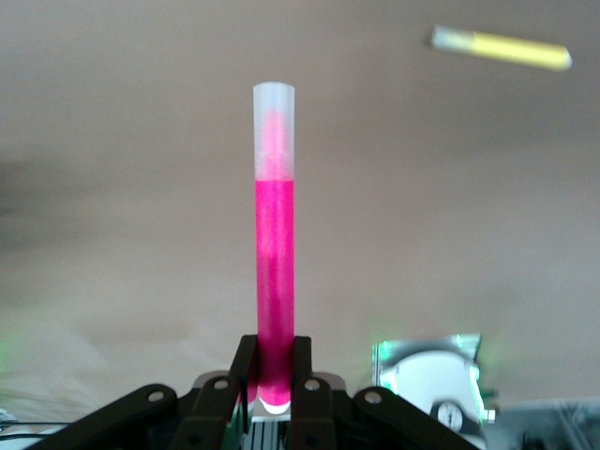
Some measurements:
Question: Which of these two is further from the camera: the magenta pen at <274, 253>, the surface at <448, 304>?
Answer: Of the two, the magenta pen at <274, 253> and the surface at <448, 304>, the farther is the surface at <448, 304>.

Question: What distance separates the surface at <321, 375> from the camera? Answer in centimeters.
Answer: Along the camera's viewing axis, the surface at <321, 375> is 13.0 cm out.

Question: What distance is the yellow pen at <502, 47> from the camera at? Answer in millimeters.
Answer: The camera is separated from the yellow pen at <502, 47> by 337 mm.

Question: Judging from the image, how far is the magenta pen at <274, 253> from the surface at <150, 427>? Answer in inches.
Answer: From the magenta pen at <274, 253> to the surface at <150, 427> it is 2.7 in.

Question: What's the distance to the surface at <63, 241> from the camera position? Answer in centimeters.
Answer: Seen from the camera, the surface at <63, 241> lies at a depth of 49.5 cm.

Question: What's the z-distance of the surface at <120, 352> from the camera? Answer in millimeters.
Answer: In camera coordinates, the surface at <120, 352> has a depth of 665 mm.

